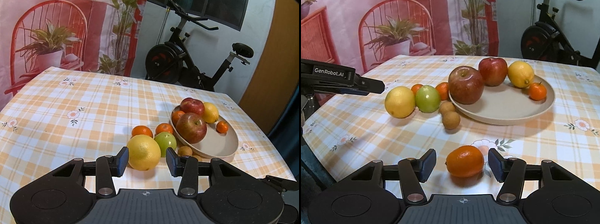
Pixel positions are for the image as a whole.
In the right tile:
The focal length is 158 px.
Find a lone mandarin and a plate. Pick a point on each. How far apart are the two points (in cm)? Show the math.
Lone mandarin: at (465, 161), depth ≈ 13.4 cm
Plate: at (511, 112), depth ≈ 25.2 cm
Difference across the image ≈ 9.0 cm
Depth difference = 25.2 - 13.4 = 11.8 cm
Total distance = √(difference across the image² + depth difference²) = √(9.0² + 11.8²) = 14.8 cm
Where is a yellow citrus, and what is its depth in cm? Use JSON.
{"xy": [399, 101], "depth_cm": 24.7}
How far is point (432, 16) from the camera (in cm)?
72.9
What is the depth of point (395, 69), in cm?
51.8
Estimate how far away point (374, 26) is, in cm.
58.7
